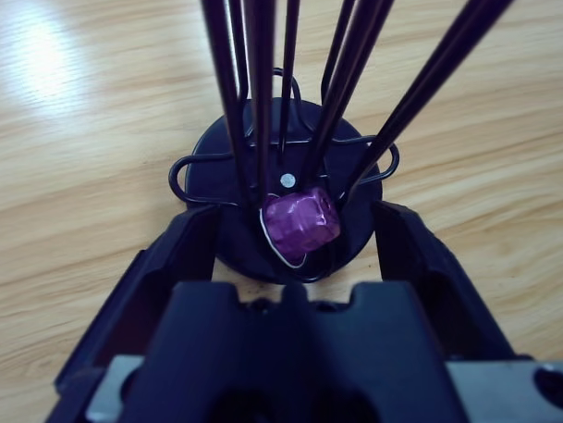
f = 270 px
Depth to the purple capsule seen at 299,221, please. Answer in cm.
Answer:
11.4 centimetres.
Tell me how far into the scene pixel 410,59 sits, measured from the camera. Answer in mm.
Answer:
196 millimetres.
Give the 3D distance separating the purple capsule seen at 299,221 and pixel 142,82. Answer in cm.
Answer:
14.0 centimetres.
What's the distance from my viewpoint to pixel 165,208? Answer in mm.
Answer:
154 millimetres.
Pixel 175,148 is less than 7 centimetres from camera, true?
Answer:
No.
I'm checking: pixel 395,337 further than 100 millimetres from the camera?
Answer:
No.
